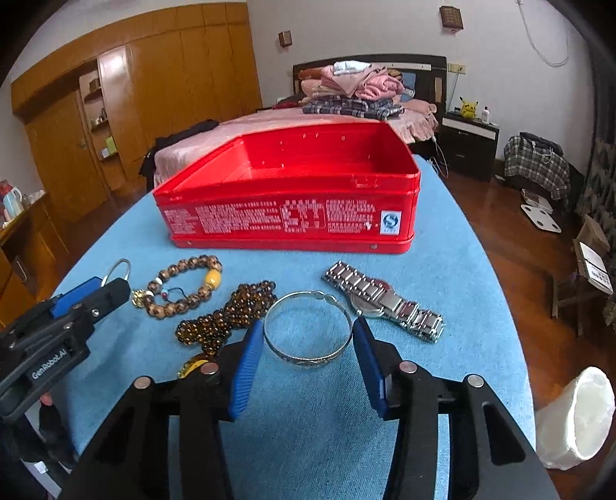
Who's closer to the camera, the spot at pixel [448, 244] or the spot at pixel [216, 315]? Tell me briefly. The spot at pixel [216, 315], by the look of it.
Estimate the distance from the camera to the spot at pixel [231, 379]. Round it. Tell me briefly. Roughly 7 centimeters.
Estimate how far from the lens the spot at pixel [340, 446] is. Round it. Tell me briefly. That's 9 centimeters.
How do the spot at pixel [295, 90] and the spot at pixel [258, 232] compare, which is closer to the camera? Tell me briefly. The spot at pixel [258, 232] is nearer the lens.
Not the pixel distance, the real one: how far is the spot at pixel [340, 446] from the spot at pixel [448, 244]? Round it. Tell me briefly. I'd say 18 centimeters.
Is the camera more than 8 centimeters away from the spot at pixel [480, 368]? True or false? True.
